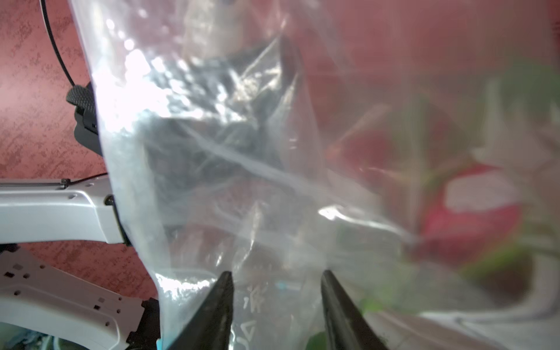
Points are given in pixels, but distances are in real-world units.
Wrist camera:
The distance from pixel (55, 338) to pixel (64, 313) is 4 cm.
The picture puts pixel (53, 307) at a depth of 25 cm.
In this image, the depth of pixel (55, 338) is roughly 26 cm.
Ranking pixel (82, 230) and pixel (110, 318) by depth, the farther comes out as pixel (110, 318).
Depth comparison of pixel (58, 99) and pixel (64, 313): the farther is pixel (58, 99).
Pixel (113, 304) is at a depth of 31 cm.
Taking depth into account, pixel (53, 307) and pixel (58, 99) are 44 cm apart.
